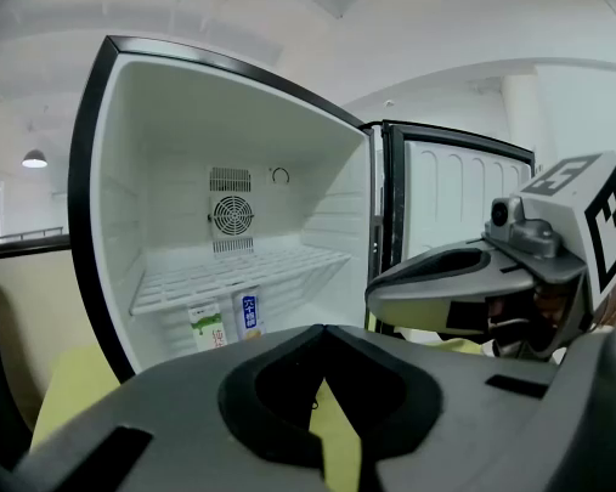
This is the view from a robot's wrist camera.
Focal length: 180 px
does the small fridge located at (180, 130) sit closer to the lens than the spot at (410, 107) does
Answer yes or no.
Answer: Yes
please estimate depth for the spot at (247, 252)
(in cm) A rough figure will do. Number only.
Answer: 41
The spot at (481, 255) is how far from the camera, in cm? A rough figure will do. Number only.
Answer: 11
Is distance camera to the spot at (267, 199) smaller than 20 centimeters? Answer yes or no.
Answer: No
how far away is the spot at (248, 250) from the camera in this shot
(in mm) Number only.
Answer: 413
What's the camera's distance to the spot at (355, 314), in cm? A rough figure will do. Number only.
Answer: 39
